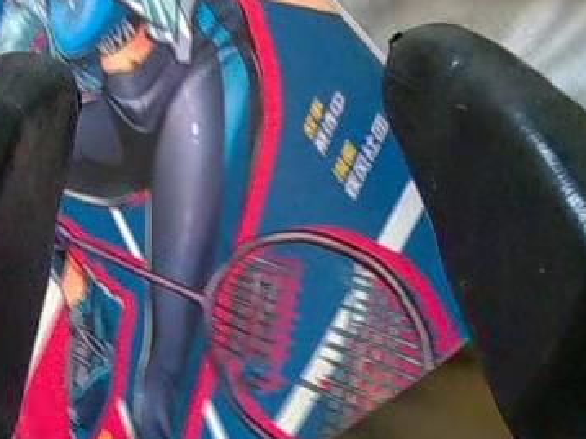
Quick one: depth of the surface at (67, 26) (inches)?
7.2 inches
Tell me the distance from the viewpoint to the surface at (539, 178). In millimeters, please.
66 millimeters
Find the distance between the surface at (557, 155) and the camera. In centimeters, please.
6.6 centimeters
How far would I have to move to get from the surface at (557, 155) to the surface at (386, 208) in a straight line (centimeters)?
5.5 centimeters
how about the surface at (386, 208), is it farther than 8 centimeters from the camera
yes
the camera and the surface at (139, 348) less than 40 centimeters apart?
yes
